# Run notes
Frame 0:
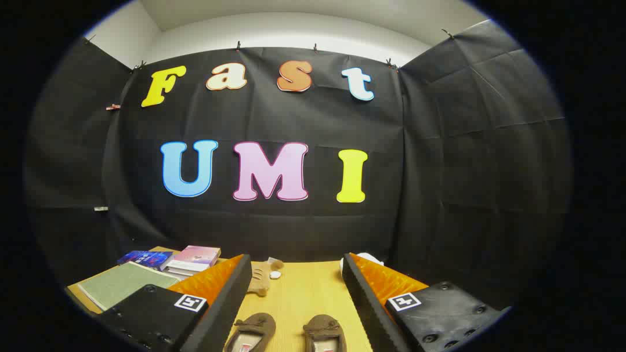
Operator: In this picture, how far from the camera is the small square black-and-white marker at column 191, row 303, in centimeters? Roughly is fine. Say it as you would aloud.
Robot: Five centimetres
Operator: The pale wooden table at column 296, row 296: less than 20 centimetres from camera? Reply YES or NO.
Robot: NO
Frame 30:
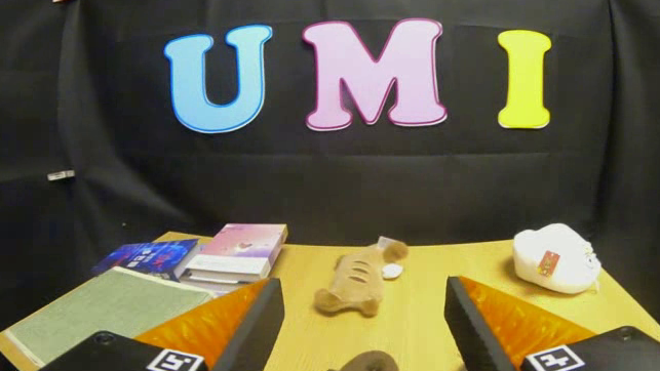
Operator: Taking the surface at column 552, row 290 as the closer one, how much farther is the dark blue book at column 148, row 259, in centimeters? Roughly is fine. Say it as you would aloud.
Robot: Eighteen centimetres
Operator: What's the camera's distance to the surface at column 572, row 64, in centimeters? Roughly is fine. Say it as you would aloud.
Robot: Seventy-one centimetres
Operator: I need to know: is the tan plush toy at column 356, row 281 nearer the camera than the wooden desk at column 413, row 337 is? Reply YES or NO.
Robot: NO
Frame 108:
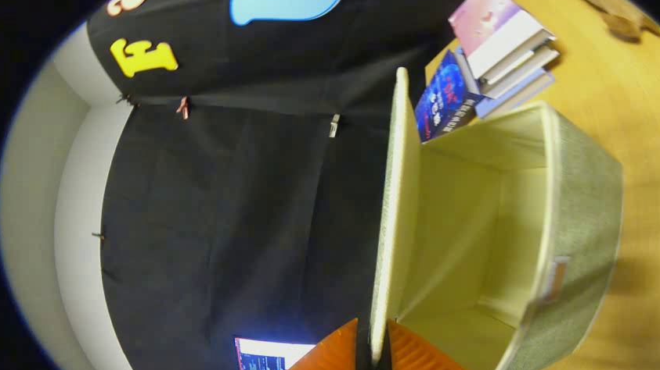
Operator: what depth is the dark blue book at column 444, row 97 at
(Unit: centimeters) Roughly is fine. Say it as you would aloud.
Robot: Forty-six centimetres
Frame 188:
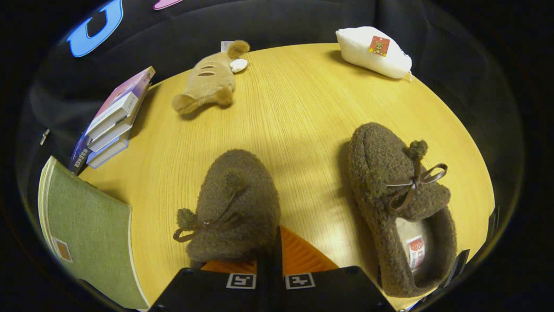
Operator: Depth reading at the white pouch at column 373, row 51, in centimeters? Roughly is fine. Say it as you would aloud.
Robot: Twenty-four centimetres
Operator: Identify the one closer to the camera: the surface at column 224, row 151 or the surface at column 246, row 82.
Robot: The surface at column 224, row 151
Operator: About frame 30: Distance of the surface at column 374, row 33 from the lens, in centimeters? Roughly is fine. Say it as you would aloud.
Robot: Seventy-six centimetres
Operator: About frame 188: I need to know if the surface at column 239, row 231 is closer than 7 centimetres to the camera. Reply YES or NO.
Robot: NO
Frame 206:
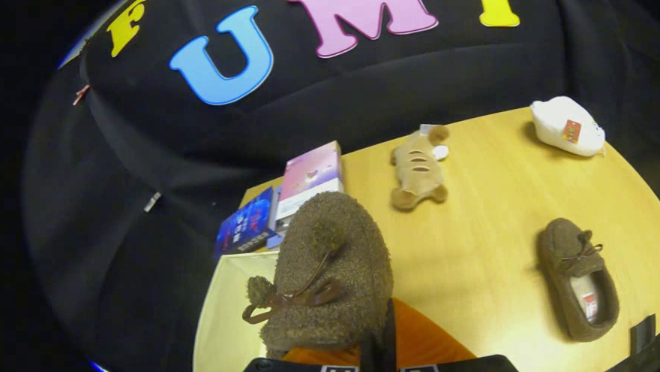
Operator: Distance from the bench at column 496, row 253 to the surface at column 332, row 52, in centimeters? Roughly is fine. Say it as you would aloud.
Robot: Sixty-eight centimetres
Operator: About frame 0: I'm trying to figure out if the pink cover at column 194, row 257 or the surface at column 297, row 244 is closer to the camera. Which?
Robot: The pink cover at column 194, row 257
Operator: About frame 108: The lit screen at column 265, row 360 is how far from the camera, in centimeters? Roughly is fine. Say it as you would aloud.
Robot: Seventy centimetres
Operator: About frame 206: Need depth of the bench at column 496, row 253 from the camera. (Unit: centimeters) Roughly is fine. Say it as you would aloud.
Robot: Thirty-three centimetres
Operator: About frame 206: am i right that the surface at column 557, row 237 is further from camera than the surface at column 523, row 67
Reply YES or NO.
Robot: NO
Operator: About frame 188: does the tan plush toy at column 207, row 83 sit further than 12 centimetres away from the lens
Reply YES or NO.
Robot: YES
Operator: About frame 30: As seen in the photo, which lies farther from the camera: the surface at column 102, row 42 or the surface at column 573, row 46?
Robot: The surface at column 102, row 42
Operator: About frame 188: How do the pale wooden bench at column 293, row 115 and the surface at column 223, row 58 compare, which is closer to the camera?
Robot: The pale wooden bench at column 293, row 115
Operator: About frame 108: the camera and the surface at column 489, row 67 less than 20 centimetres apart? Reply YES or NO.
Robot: NO
